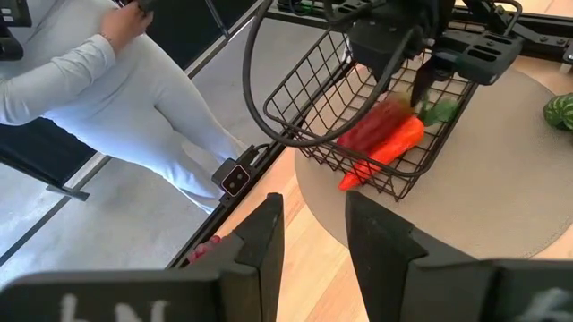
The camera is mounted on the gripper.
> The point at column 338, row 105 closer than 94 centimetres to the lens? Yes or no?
Yes.
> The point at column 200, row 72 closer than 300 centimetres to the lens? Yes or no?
Yes.
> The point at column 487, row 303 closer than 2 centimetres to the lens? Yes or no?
No.
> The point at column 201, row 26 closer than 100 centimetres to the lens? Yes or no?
No.
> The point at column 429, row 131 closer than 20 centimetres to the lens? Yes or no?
No.
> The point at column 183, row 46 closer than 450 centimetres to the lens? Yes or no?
Yes.
